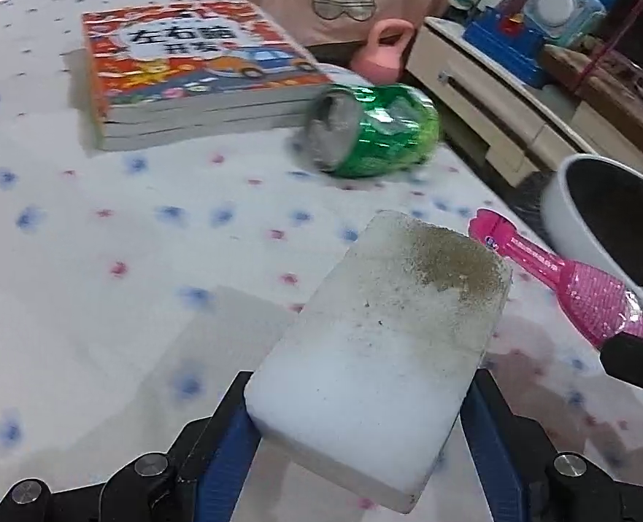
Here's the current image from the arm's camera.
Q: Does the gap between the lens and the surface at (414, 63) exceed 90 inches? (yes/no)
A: No
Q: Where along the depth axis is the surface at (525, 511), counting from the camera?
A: 2.6 inches
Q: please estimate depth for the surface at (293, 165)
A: 10.6 inches
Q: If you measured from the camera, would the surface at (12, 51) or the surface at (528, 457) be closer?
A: The surface at (528, 457)
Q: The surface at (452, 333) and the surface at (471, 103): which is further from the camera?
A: The surface at (471, 103)
